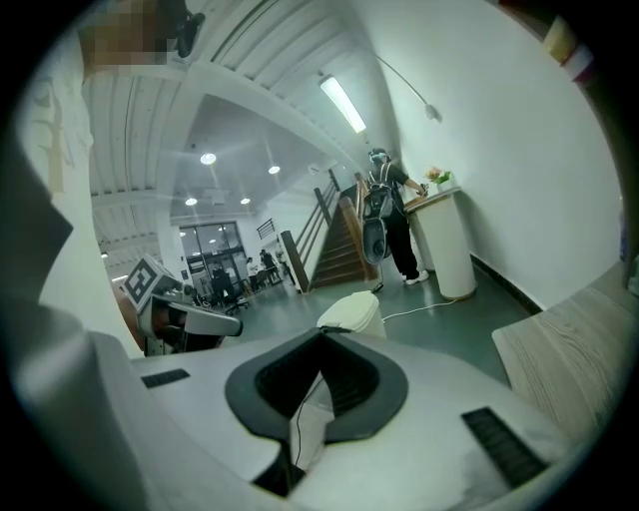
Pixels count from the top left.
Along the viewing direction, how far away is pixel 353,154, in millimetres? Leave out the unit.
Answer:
3522
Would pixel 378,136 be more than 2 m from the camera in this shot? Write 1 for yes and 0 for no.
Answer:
1
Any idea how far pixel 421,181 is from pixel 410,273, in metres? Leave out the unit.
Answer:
2.244
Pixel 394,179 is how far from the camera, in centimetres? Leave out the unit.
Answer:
148.9
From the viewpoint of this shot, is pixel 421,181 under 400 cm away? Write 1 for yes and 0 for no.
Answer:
1
